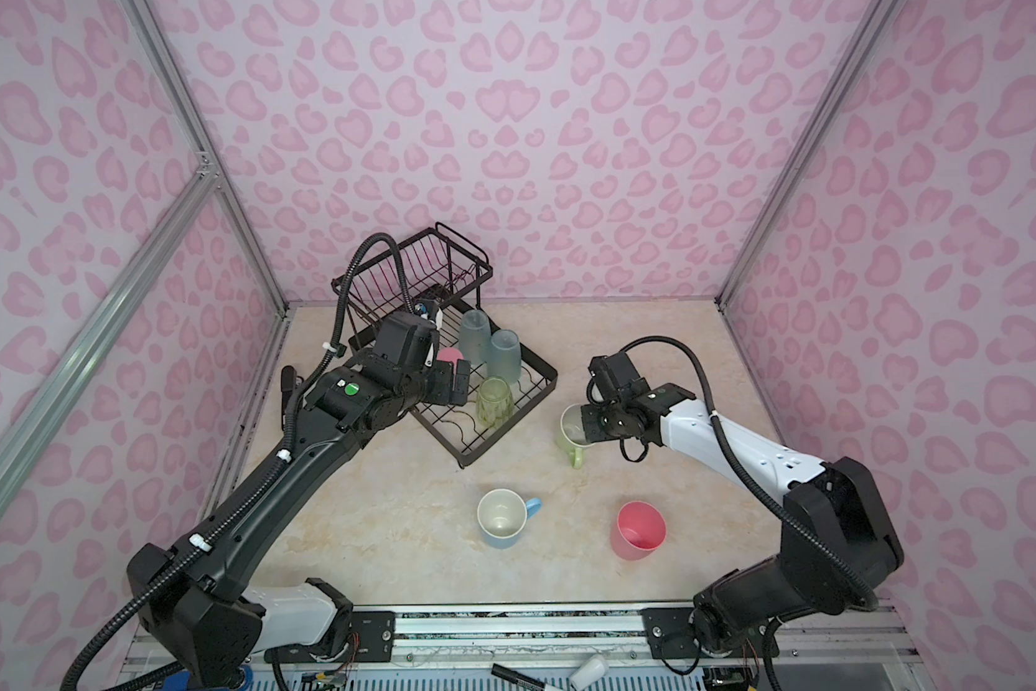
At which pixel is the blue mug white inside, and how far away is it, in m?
(502, 515), 0.860 m
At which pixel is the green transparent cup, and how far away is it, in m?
(495, 401), 0.917 m
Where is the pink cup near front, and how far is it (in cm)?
(639, 530), 84.8 cm
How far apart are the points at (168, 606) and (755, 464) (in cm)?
59.8
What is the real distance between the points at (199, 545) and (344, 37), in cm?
81.3
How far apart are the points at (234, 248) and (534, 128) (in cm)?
71.7
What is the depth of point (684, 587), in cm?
80.5
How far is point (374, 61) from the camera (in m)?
0.83
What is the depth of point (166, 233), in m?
0.79
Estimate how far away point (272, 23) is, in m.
0.79
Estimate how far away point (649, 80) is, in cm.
86.0
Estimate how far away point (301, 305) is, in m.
1.25
